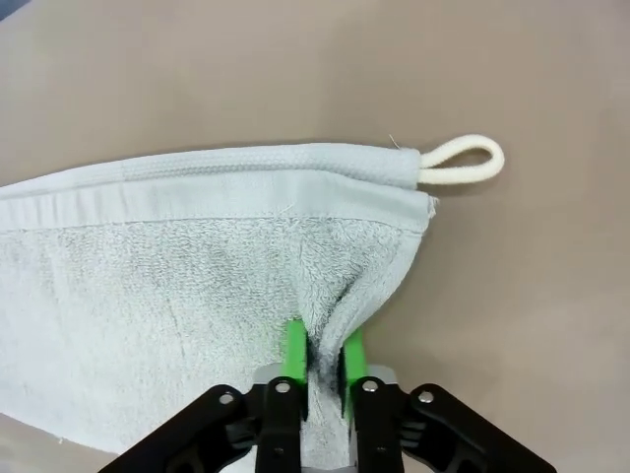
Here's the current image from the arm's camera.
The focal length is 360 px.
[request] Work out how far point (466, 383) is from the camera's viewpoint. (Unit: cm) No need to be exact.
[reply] Roughly 16 centimeters
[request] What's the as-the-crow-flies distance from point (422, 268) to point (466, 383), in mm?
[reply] Roughly 70 millimeters
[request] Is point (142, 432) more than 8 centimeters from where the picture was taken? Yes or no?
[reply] Yes
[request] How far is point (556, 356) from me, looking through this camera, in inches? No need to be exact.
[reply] Roughly 6 inches
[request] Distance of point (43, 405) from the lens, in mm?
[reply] Roughly 176 millimeters
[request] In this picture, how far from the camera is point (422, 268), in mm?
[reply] Roughly 147 millimeters
